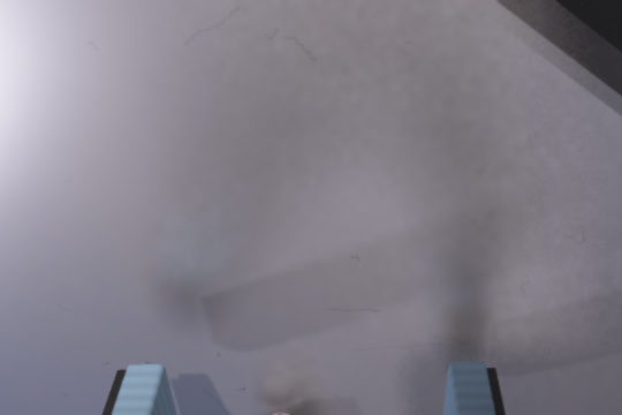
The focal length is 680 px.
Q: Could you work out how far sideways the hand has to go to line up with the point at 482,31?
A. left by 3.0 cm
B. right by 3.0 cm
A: B
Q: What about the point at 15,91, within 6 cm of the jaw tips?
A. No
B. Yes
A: A
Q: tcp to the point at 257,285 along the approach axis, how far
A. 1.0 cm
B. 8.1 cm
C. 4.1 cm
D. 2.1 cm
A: A
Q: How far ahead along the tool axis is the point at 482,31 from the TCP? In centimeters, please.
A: 0.5 cm
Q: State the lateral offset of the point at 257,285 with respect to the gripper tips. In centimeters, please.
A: left by 1.0 cm
